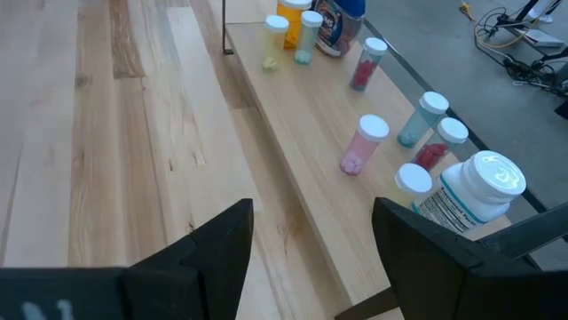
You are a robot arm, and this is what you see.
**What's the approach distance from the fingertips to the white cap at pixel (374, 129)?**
14.4cm

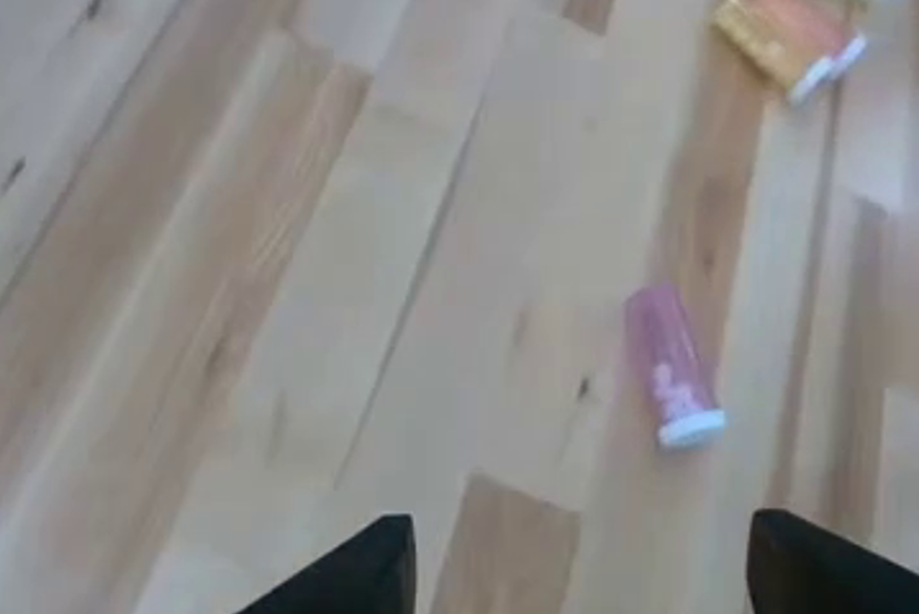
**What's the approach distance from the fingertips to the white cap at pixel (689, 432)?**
20.0cm

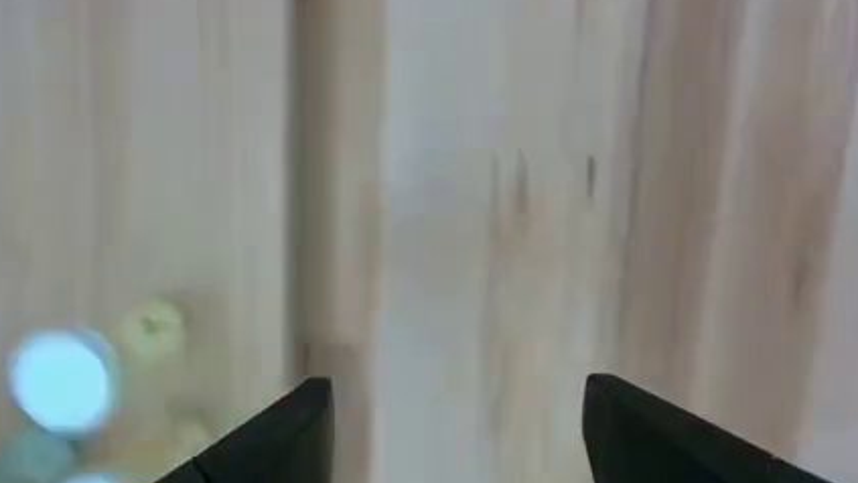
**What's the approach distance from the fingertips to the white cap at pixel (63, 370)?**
5.4cm

